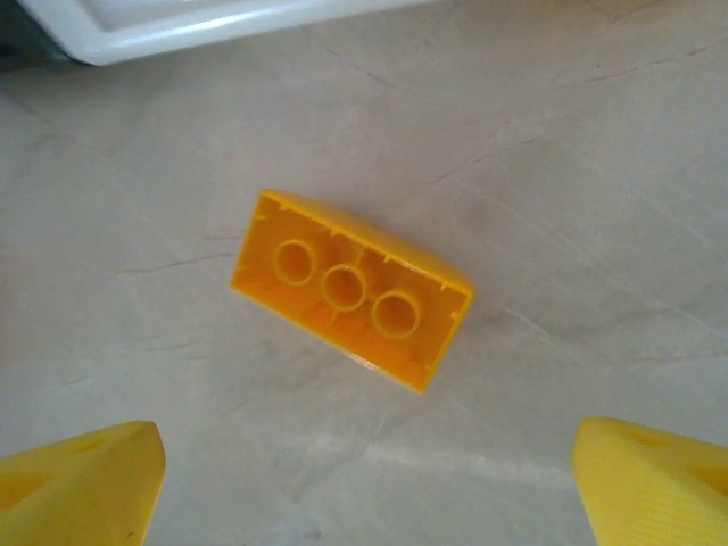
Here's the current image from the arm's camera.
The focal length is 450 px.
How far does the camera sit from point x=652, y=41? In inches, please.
Its depth is about 4.2 in.
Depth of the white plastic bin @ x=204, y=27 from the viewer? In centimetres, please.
The camera is 10.9 cm from the white plastic bin @ x=204, y=27.
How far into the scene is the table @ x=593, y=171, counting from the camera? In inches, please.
4.6 in, roughly.
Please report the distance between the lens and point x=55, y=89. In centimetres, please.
16.8 cm.
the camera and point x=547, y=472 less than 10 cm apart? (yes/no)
No.
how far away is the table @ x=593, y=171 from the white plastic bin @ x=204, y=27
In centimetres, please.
About 10.5 cm, straight-line.
